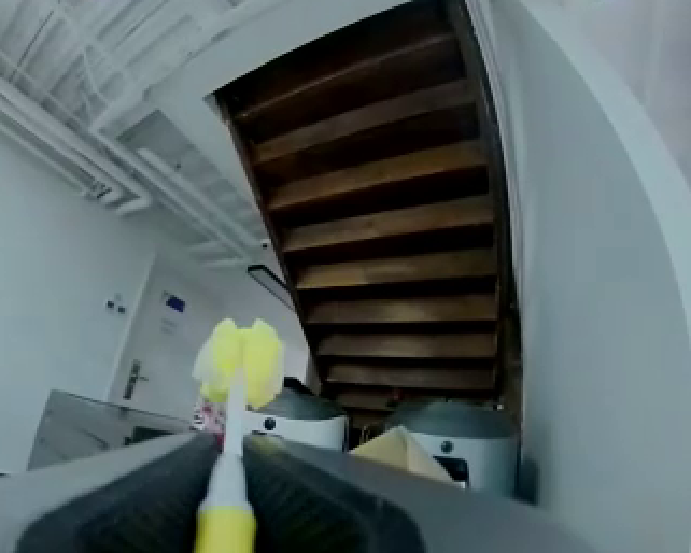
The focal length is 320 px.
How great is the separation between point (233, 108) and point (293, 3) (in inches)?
27.27

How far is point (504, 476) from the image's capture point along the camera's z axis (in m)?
1.04

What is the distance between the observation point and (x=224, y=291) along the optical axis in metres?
3.21

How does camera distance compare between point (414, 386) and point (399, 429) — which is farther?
point (414, 386)

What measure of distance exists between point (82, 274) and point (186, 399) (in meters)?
1.46

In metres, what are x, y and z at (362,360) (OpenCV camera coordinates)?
(0.136, 0.596, 2.336)

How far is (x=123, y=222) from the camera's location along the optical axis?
2174mm

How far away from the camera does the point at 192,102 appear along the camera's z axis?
4.641 ft

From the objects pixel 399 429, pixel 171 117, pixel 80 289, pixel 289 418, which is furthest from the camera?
pixel 80 289

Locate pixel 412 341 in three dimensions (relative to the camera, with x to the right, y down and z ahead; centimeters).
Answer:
(43.3, 40.7, 212.5)

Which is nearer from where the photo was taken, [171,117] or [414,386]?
[171,117]

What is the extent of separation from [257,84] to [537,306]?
1847 mm

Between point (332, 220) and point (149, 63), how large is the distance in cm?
138.4

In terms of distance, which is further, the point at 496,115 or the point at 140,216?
the point at 140,216

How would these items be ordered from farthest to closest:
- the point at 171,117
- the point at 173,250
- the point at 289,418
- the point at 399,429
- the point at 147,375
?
the point at 173,250, the point at 147,375, the point at 171,117, the point at 289,418, the point at 399,429

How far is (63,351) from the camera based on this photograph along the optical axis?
63.64 inches

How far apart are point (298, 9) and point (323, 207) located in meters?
0.99

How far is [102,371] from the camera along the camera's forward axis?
1868 millimetres

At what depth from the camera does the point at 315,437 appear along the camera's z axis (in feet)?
4.01

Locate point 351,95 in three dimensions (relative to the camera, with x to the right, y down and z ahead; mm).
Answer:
(68, -860, 1480)

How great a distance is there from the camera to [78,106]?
1513mm

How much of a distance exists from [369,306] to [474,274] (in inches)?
25.87

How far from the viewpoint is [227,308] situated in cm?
320.0
